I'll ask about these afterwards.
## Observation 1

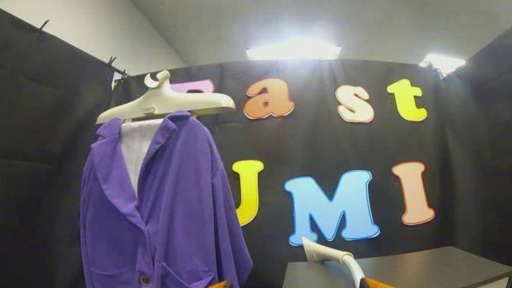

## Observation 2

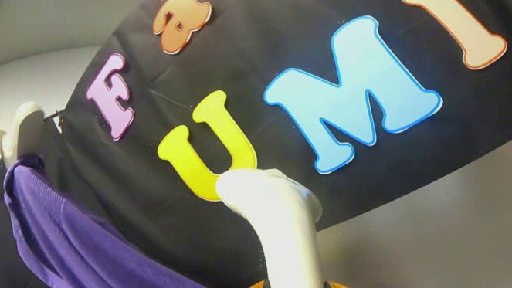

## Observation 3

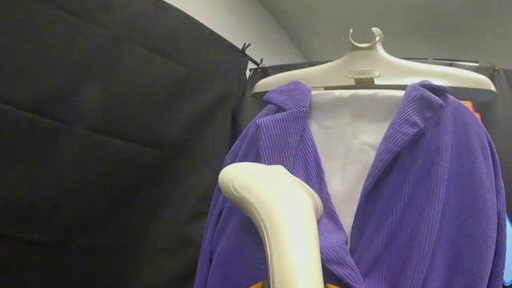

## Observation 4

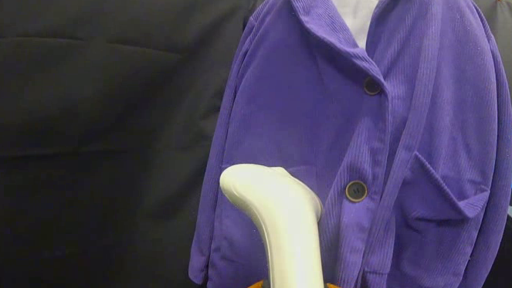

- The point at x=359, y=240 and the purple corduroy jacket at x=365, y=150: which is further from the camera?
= purple corduroy jacket at x=365, y=150
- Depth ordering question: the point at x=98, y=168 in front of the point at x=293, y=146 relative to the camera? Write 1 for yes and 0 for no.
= 0
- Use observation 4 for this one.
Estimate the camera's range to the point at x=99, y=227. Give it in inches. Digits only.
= 26
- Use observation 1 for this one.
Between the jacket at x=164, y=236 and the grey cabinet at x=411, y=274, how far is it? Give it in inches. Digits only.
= 21
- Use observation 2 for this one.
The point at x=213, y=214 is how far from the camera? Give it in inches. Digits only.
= 30
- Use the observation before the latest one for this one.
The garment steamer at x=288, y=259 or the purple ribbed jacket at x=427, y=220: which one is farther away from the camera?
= purple ribbed jacket
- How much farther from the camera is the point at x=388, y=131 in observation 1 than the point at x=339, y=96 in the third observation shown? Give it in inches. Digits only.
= 26
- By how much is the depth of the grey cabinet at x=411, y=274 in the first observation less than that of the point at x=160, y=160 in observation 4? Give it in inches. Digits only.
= 15
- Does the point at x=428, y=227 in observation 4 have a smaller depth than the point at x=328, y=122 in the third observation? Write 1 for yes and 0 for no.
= 1
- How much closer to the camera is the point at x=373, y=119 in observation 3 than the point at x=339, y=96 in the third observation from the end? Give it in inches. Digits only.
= 11
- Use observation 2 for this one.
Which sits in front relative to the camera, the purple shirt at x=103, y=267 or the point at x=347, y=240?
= purple shirt at x=103, y=267
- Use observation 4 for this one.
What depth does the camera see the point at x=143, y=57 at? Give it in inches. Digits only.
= 29
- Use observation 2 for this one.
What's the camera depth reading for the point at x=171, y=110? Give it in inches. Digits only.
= 30
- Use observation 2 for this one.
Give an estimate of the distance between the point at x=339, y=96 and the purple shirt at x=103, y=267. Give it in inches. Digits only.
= 23
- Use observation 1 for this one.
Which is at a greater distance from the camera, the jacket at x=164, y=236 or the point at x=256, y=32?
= point at x=256, y=32
